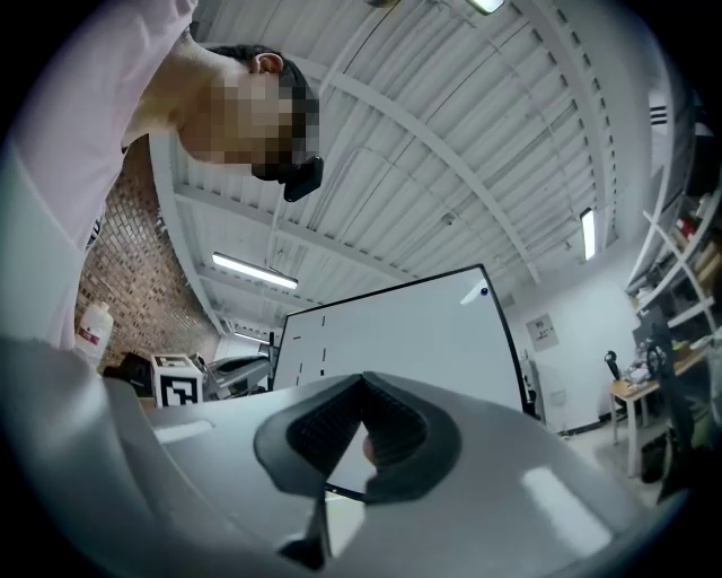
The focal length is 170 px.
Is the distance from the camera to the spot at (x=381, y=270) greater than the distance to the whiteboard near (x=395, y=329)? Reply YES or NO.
YES
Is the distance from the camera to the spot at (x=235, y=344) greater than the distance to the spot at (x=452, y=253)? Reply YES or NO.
YES
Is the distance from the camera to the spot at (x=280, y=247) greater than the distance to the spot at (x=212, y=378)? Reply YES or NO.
YES
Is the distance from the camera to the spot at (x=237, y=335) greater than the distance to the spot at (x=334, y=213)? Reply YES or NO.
YES
